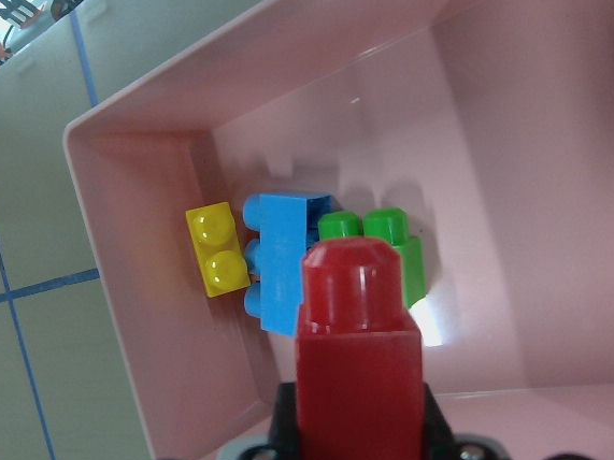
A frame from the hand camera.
Is the gripper going to be short of the box at 482,103 even after moving 200 mm in the direction it points? Write 1 for yes and 0 for no. -> 0
In the picture from the camera on the wrist, what's the up/down difference between the box at 482,103 and the gripper's direction line? Measure in mm. Digits only. Count down as positive. -> -116
How far laterally do the gripper fingers have to travel to be aligned with the box at 482,103? Measure in mm. Digits only. Positive means right. -> 82
